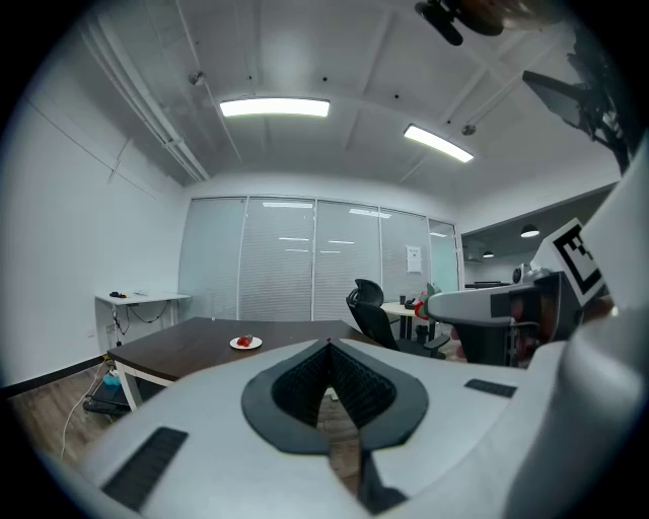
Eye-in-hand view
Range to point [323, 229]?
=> Roughly 2246 mm from the viewpoint.
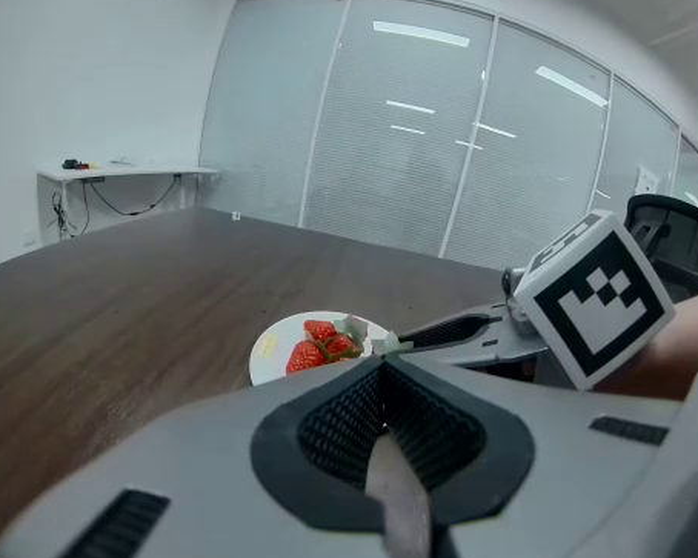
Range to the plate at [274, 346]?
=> Roughly 225 mm from the viewpoint.
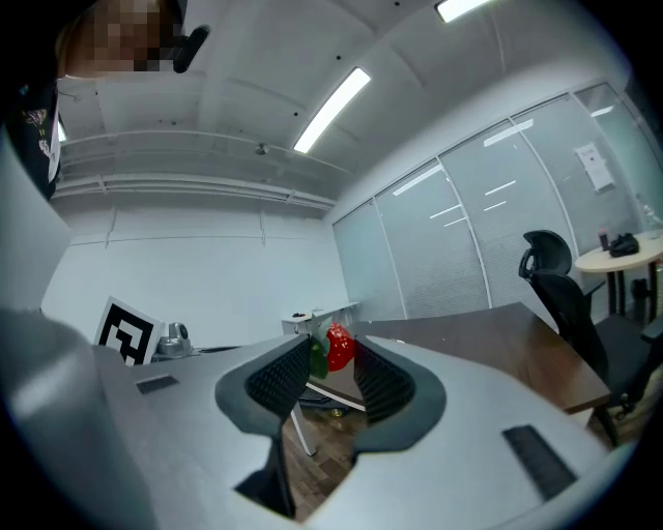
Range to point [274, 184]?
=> Roughly 2257 mm from the viewpoint.
